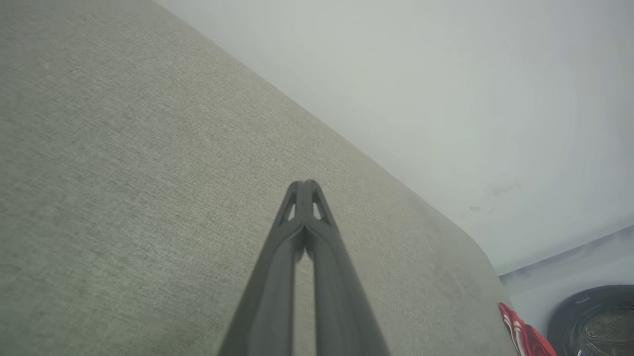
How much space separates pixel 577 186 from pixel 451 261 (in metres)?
0.71

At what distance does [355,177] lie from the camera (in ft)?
1.25

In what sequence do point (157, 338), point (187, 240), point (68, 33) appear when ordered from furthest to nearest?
point (68, 33) → point (187, 240) → point (157, 338)

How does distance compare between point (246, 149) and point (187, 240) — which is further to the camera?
point (246, 149)

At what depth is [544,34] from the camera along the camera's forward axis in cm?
51.1

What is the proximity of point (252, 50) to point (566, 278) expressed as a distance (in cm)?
138.5

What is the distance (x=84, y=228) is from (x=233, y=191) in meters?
0.10

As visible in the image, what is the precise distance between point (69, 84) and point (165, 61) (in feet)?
0.36

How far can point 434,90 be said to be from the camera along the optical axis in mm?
602

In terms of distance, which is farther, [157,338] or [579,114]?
[579,114]

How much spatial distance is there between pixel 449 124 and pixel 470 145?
0.10 meters

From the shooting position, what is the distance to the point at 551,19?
493mm

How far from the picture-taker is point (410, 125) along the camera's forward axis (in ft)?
2.17

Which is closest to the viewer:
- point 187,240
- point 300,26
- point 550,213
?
point 187,240

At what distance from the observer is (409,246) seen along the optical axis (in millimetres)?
354

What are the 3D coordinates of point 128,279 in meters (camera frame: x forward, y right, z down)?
(0.141, -0.113, 0.067)

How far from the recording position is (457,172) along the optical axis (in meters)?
0.74

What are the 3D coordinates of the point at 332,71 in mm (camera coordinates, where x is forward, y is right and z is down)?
(590, 40, -237)

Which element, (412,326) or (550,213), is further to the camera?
(550,213)

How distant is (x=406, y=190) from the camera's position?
48.5 cm

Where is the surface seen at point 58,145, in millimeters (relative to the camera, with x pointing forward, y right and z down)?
(157, -175, -16)

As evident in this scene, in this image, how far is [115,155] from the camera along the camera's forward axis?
0.18 m

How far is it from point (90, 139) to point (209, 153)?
88mm
